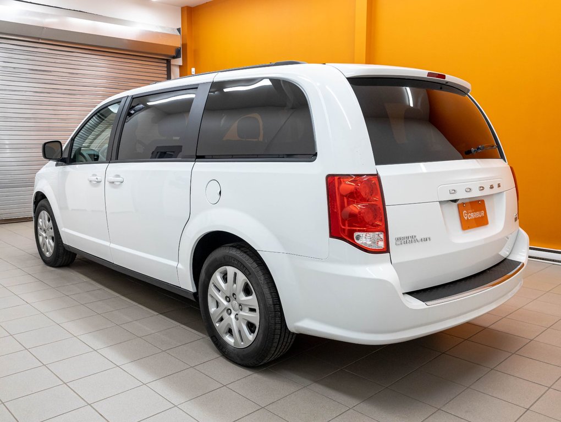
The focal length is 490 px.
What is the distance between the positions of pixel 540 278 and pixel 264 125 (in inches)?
130

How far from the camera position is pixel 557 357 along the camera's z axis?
2.78 m

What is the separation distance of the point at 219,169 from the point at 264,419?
4.12 feet

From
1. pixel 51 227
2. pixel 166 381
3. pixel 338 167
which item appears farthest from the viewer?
pixel 51 227

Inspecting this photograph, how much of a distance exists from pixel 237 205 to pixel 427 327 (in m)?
1.07

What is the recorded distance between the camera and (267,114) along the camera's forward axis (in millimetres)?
2449

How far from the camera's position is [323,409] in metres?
2.22

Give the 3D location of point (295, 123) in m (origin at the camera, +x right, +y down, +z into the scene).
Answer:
(0.07, -0.41, 2.31)

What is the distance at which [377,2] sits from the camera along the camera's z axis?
623 centimetres

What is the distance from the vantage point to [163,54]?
9.24 meters

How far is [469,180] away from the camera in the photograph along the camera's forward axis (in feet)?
7.70

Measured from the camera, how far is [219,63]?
8.92 meters

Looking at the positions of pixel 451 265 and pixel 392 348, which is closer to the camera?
pixel 451 265

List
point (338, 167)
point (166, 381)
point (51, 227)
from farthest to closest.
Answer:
point (51, 227) → point (166, 381) → point (338, 167)

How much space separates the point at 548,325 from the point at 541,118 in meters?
2.55

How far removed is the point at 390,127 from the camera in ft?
7.30

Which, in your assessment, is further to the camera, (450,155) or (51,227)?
(51,227)

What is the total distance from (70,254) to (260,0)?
536 centimetres

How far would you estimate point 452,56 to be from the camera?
5.55 metres

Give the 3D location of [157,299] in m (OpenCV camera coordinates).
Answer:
(-0.95, 0.69, 3.78)

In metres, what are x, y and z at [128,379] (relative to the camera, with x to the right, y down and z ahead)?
(-0.77, 0.86, 2.49)

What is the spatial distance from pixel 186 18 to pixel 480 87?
6.09 metres

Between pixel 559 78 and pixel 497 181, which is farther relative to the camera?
pixel 559 78
